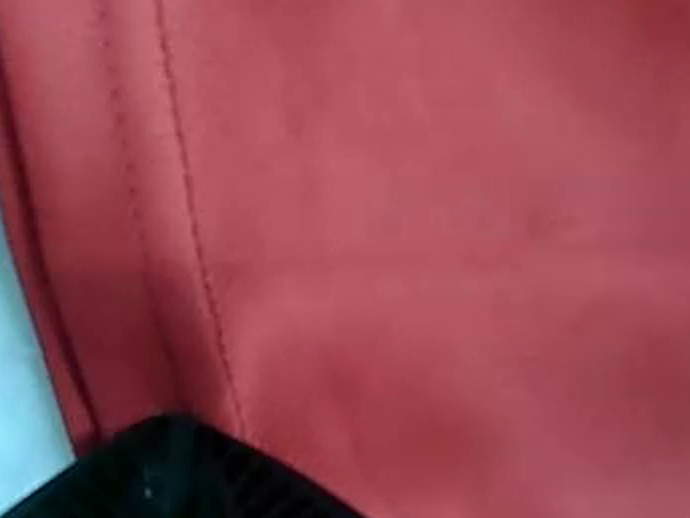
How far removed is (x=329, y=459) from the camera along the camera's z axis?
14.1cm

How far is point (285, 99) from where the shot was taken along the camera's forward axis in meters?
0.126

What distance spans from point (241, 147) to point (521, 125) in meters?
0.044

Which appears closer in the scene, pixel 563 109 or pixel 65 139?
pixel 65 139

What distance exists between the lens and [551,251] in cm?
14.9

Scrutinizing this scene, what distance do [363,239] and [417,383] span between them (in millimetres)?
26

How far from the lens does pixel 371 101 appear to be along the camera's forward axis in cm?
13.1

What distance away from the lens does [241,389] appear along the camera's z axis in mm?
131

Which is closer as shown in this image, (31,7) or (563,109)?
(31,7)

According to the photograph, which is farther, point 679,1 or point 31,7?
point 679,1

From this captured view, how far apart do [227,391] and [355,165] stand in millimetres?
38

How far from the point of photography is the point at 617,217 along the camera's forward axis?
15.1cm

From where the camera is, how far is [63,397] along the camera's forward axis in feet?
0.389

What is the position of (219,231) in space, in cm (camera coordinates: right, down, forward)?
(-1.7, -0.4, 12.5)

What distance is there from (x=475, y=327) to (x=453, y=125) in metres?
0.032

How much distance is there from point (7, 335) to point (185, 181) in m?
0.031

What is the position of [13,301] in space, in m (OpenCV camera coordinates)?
(-0.043, 0.005, 0.113)

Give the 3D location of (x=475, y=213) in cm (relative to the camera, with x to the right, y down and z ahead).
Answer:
(2.0, -0.7, 14.2)

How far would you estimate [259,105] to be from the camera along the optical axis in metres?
0.125

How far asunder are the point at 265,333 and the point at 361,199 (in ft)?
0.079

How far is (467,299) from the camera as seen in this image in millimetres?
145
